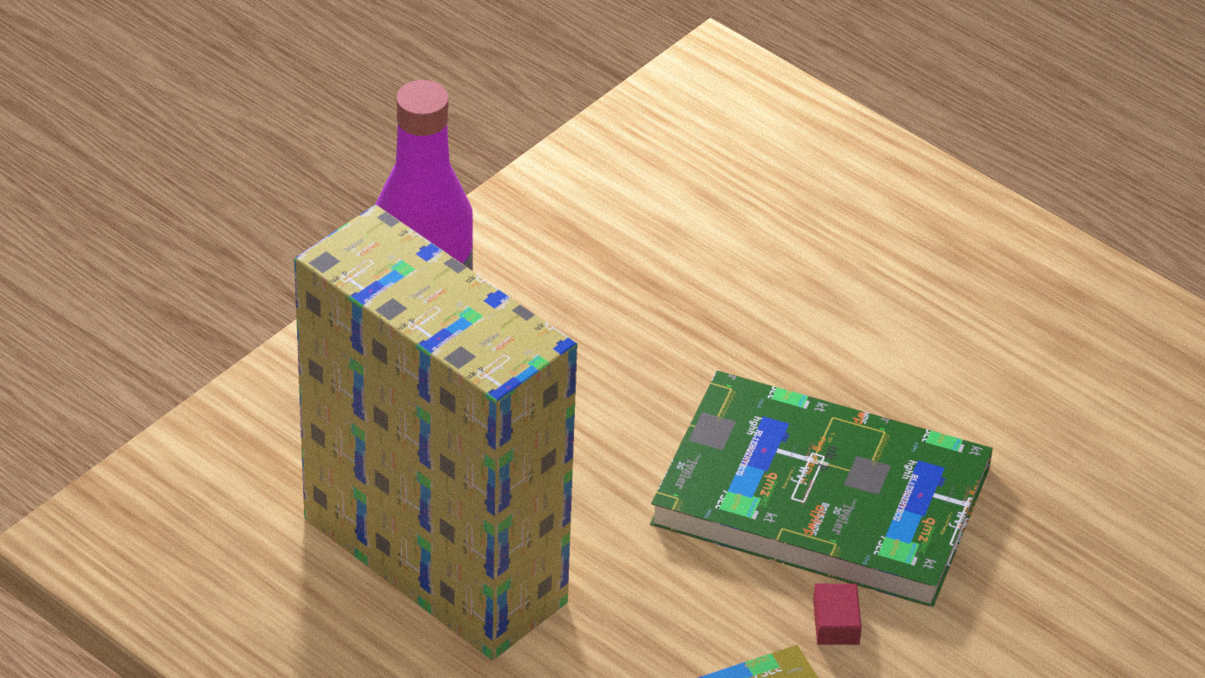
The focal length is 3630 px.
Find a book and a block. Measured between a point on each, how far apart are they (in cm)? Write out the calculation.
Book: at (822, 488), depth ≈ 218.7 cm
Block: at (837, 613), depth ≈ 211.9 cm
Gap across the image ≈ 7.1 cm
Depth gap = 218.7 − 211.9 = 6.8 cm
Total distance = √(gap across the image² + depth gap²) = √(7.1² + 6.8²) = 9.8 cm
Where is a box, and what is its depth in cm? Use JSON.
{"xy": [435, 429], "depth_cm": 201.6}
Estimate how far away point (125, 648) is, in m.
2.106
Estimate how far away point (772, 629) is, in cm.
213.1
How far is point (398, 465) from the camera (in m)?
2.066
